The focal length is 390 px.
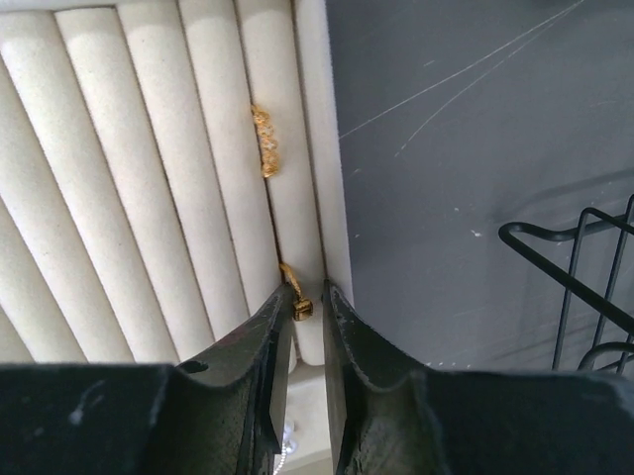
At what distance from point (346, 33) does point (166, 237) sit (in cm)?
9.1

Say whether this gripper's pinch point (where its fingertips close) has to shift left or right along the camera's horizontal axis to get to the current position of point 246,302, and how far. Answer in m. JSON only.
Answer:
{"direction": "left", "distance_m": 0.023}

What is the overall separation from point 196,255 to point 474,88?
0.123m

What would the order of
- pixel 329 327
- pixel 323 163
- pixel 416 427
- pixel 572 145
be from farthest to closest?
pixel 572 145, pixel 323 163, pixel 329 327, pixel 416 427

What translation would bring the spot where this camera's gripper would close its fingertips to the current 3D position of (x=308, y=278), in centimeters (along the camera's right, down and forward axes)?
(0.1, -0.6, -0.2)

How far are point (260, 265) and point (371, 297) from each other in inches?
2.51

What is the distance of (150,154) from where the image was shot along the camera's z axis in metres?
0.116

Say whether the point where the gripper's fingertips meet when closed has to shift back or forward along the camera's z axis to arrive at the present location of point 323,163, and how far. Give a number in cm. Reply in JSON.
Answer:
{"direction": "back", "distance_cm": 2.1}

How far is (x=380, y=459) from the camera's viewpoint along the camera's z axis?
0.162ft

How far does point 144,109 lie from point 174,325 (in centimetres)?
7.5

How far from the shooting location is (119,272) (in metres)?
0.128

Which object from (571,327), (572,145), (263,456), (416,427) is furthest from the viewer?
(571,327)

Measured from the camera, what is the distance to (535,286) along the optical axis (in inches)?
8.22

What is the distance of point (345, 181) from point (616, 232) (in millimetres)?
162

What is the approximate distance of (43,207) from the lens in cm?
11.4

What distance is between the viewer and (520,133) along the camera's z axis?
16.5 centimetres

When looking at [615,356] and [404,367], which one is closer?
[404,367]

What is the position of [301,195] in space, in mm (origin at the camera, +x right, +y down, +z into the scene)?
(-5, -15, 132)

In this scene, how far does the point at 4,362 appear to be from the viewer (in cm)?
13.0

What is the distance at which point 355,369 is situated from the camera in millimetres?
72

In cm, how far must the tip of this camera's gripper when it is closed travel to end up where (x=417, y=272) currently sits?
6.1

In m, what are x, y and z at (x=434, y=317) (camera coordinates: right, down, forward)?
(0.060, 0.039, 0.197)

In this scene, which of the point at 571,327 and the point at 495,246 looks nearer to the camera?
the point at 495,246

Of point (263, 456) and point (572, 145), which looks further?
point (572, 145)

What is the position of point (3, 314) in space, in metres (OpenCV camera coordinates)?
(-0.101, 0.024, 0.123)

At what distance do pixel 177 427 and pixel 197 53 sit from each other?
10.4 cm

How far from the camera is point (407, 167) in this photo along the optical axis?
0.158 metres
